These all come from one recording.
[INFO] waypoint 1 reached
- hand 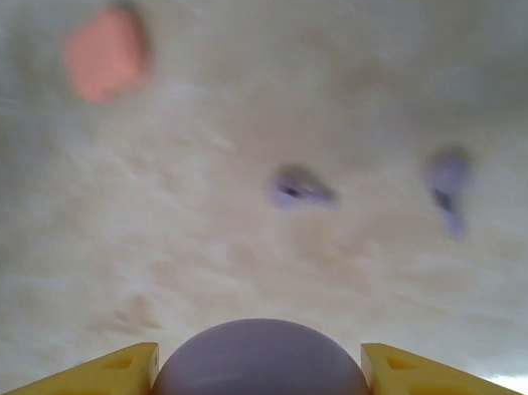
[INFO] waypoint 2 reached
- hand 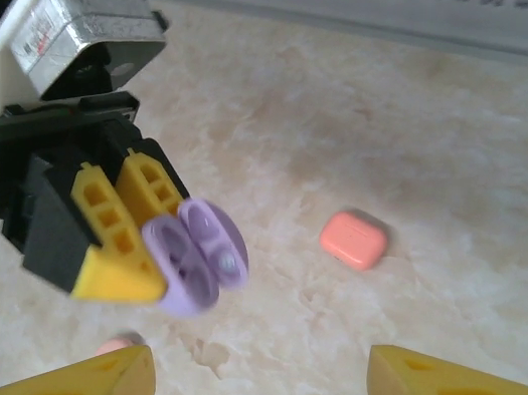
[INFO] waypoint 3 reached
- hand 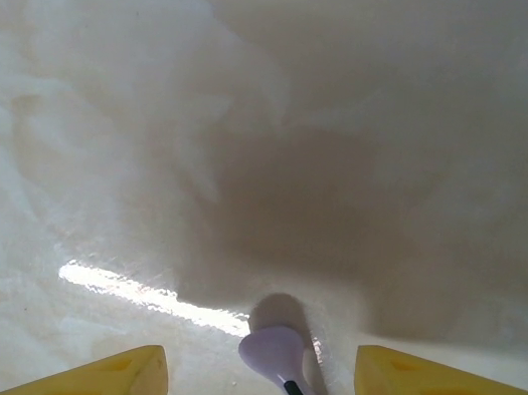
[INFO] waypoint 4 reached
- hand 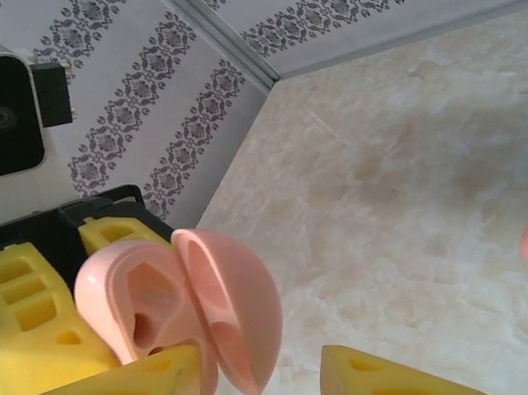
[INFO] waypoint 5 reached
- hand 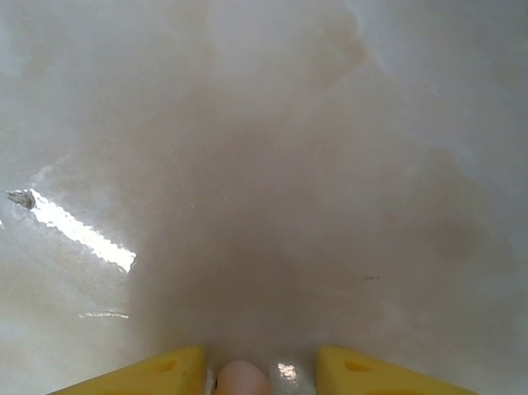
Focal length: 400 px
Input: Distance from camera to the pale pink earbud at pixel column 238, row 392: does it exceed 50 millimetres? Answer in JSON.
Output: {"result": true}
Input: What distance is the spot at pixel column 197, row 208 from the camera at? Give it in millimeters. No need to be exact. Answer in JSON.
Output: {"result_mm": 83}
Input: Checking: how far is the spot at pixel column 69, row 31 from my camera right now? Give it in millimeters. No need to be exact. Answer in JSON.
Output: {"result_mm": 76}
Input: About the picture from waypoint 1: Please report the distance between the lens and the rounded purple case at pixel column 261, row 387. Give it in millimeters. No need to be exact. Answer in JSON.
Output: {"result_mm": 74}
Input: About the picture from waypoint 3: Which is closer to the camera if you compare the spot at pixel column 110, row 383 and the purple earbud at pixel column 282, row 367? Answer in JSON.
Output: {"result": "spot at pixel column 110, row 383"}
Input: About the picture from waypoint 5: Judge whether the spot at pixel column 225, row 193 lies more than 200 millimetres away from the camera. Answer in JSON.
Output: {"result": false}
